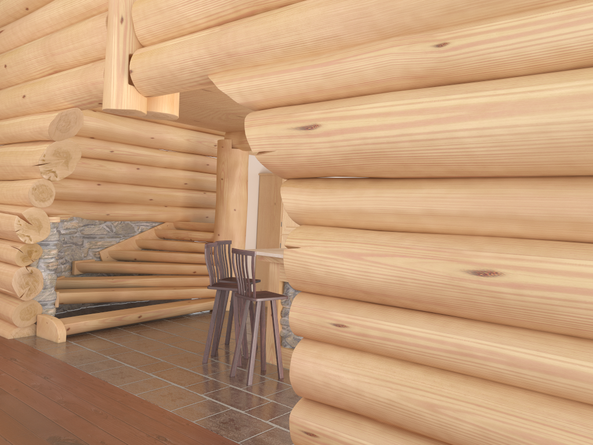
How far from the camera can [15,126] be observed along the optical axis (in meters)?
6.38

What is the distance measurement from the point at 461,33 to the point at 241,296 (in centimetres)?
331

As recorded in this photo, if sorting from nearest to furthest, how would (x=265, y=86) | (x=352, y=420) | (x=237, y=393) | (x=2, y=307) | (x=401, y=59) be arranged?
(x=401, y=59)
(x=352, y=420)
(x=265, y=86)
(x=237, y=393)
(x=2, y=307)

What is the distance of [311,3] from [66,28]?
3.47 meters

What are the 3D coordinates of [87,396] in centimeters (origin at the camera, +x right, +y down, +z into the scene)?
(-185, 154, 453)

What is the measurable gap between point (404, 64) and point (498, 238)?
3.68ft

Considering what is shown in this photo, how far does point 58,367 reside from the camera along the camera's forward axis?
5.31 metres

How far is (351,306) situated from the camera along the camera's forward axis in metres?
3.18

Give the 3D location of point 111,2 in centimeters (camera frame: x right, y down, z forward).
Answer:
(-172, -205, 479)

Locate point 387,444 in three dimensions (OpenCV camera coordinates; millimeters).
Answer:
(525, 1278, 2955)

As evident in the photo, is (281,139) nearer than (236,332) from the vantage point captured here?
Yes

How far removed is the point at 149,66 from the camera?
4526mm

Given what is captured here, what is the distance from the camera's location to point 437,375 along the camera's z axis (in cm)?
281

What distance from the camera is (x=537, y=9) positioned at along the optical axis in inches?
100

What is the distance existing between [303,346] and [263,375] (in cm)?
216

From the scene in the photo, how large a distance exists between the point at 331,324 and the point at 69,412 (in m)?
2.45

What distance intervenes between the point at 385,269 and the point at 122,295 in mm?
5551

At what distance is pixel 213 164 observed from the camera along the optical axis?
33.3ft

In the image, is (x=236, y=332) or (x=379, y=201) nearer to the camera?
(x=379, y=201)

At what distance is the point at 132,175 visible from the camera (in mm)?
8755

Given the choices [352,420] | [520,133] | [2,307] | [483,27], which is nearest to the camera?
[520,133]

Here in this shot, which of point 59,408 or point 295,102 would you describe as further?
point 59,408

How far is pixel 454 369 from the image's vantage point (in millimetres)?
2750
